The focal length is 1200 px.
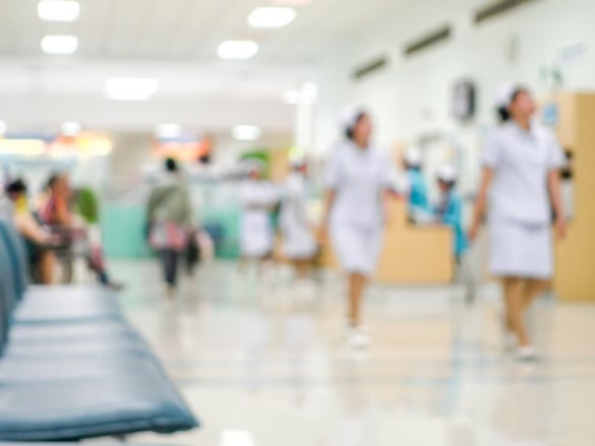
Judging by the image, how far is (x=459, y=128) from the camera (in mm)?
15519

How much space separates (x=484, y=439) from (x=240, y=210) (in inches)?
743

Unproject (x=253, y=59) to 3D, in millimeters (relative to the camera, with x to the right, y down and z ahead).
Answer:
(-676, -2530, 18462)

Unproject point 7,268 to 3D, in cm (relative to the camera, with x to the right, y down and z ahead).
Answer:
(-105, 17, 430)

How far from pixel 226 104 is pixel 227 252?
27.7 feet

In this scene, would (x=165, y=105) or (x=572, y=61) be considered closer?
(x=572, y=61)

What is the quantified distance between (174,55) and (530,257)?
35.9 feet

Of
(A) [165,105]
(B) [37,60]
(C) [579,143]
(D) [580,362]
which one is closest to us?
(D) [580,362]

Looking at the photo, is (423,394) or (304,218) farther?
(304,218)

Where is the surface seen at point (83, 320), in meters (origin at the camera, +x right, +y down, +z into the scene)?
(-0.76, 0.35, 4.25)

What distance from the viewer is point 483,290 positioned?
481 inches

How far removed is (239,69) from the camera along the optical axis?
922 inches

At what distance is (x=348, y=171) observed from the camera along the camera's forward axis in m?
7.61

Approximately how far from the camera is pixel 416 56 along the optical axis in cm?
1718

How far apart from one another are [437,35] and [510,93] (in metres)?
9.80

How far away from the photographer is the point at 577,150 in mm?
11667

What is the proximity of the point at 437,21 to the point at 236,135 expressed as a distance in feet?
65.2

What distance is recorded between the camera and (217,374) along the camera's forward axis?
5.71m

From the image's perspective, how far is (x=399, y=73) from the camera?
708 inches

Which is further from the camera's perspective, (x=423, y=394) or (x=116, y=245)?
(x=116, y=245)

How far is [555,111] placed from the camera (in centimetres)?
1188

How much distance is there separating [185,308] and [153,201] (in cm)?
231

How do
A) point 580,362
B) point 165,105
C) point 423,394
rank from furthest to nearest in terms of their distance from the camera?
point 165,105 → point 580,362 → point 423,394
